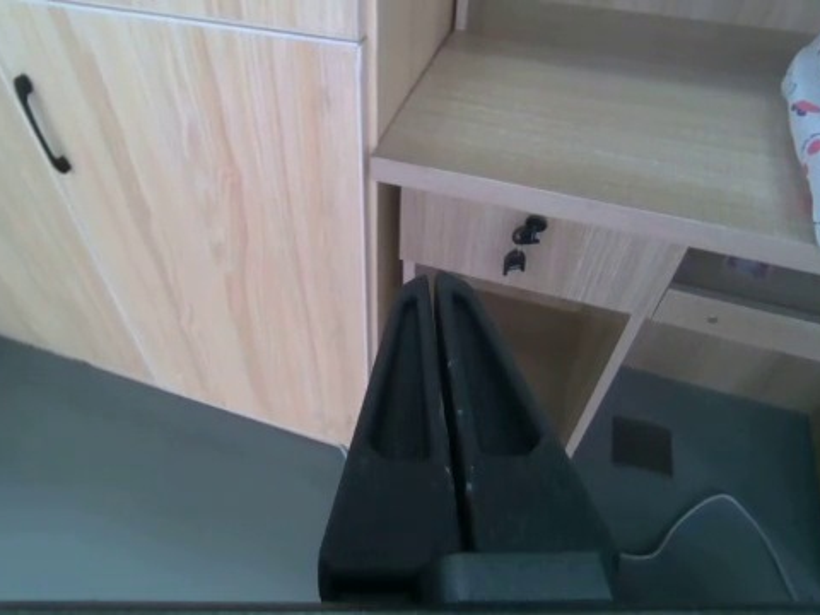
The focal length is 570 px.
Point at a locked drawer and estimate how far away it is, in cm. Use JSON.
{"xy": [602, 267], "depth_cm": 53.7}
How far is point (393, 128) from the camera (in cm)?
54.4
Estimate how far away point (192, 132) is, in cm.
55.9
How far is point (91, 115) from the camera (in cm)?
58.5
